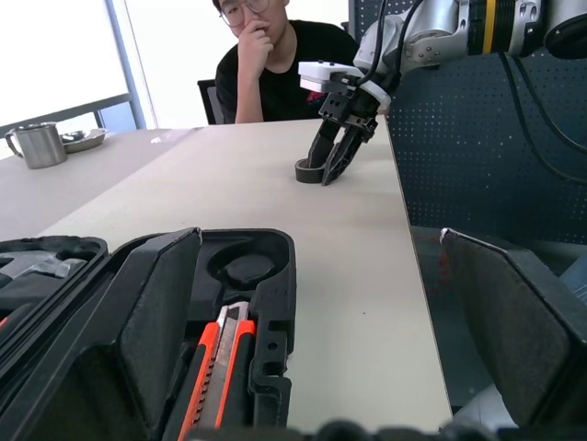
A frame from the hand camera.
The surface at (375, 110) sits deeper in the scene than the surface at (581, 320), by 32.7 cm.
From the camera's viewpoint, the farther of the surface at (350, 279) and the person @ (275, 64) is the person @ (275, 64).
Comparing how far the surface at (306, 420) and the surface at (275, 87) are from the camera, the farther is the surface at (275, 87).
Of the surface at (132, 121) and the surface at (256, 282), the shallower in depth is the surface at (256, 282).
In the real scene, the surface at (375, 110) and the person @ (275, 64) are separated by 59.8 cm, point to point.
